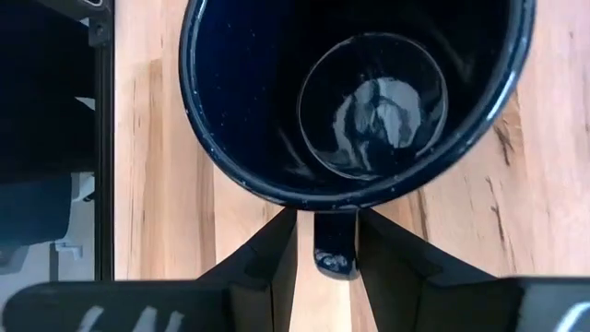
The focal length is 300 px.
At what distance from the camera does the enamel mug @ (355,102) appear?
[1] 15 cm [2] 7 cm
[1]
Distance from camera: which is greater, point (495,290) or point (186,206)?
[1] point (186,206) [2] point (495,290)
[1]
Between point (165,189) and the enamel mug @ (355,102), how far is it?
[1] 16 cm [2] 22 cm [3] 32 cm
[1]
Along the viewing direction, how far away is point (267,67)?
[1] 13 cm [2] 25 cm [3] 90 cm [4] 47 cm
[1]
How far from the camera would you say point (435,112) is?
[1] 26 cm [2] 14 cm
[2]
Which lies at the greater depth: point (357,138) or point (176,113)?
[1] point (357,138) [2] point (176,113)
[2]
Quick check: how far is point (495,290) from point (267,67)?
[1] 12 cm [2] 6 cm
[1]
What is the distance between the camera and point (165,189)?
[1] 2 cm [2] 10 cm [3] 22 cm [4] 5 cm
[3]
